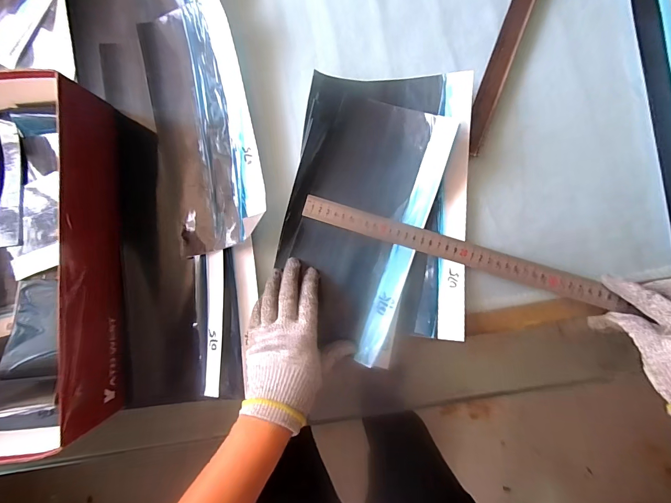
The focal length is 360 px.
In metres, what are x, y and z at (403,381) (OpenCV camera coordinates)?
(0.206, 0.398, 1.152)

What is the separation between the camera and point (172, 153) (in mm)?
448

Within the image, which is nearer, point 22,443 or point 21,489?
point 22,443

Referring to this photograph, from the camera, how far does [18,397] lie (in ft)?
1.467

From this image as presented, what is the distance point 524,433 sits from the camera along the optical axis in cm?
119.5

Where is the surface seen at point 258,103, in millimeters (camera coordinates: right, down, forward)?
(-100, -191, 445)

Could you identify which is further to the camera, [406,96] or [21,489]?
[21,489]

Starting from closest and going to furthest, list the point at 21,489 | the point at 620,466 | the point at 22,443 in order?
the point at 22,443 → the point at 21,489 → the point at 620,466

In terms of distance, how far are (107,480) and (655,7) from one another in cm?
169.8

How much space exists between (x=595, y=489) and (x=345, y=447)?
79.9 cm

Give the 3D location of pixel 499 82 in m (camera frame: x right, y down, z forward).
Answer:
(0.197, -0.206, 0.434)

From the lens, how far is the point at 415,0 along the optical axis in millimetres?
458

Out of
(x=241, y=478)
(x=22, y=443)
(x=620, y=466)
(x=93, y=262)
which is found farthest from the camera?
(x=620, y=466)

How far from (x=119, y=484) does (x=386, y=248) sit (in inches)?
52.01

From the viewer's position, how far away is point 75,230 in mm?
375

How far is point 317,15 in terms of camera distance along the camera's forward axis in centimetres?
46.7

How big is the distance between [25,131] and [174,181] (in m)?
0.212

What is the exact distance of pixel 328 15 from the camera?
46.6 cm

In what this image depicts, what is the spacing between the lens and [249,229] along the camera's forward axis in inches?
16.65

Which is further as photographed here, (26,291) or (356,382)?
(356,382)

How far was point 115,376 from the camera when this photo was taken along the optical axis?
430mm

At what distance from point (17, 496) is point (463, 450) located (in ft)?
4.480

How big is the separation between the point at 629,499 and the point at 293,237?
1.443m
